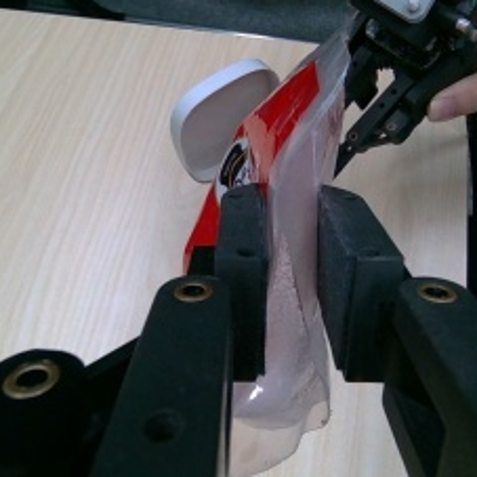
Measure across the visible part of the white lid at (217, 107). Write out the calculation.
Real span ≈ 7.2 cm
Edge pixels: (180, 161), (251, 59)
Apparent span = √((251 - 180)² + (161 - 59)²) = 124 px
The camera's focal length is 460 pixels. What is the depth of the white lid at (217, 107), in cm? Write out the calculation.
Depth = focal length · real span / apparent span = 460 · 7.2 / 124 = 26.7 cm
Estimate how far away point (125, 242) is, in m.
0.409
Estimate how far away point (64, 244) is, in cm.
41.1
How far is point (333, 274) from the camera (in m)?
0.093
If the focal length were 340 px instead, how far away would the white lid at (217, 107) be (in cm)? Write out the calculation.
Depth = focal length · real span / apparent span = 340 · 7.2 / 124 = 19.7 cm
